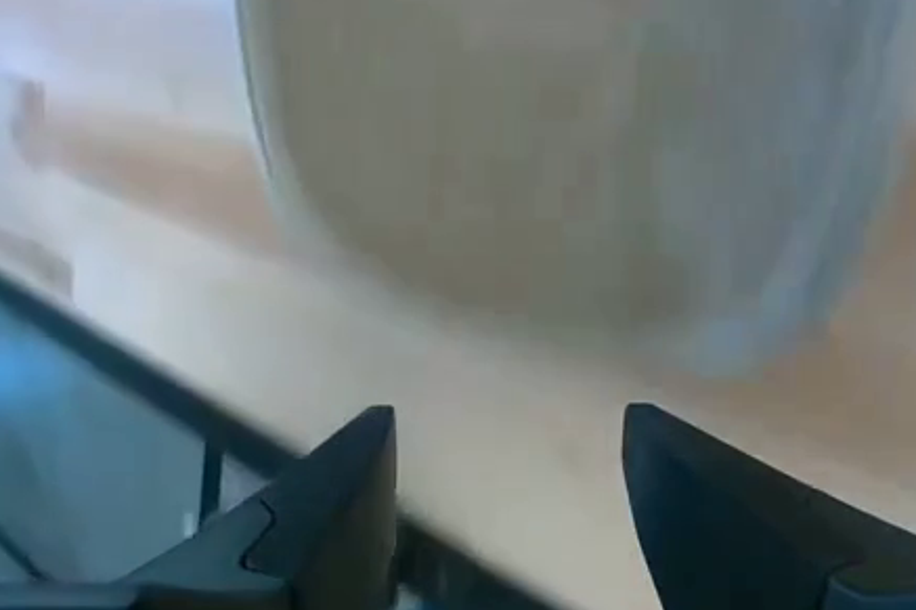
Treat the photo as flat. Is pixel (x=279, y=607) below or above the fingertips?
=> below
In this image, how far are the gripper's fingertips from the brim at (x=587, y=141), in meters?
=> 0.086 meters
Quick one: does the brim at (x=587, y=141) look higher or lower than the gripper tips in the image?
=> higher
